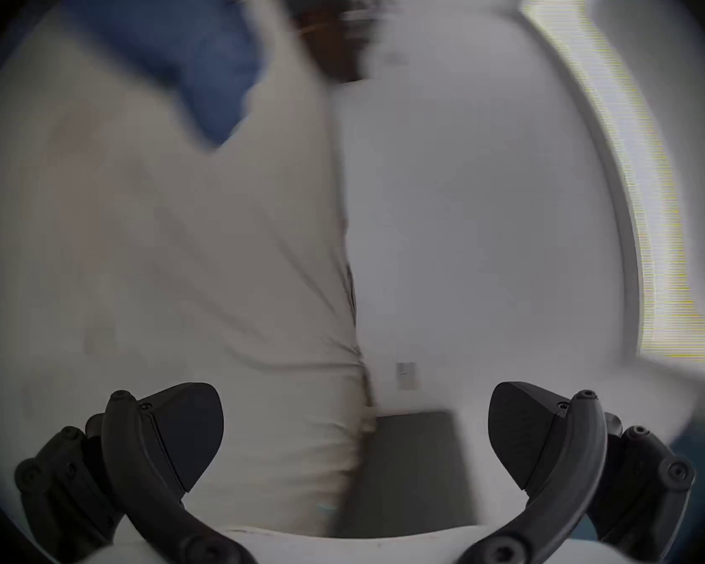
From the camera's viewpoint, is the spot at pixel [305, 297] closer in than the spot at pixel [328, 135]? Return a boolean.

true

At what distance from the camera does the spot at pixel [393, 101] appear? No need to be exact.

Somewhere near 126 centimeters.

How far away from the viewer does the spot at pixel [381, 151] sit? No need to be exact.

Looks like 129 centimeters.

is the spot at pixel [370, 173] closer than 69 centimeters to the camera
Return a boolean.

false

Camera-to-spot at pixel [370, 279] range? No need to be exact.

Depth: 134 centimeters.

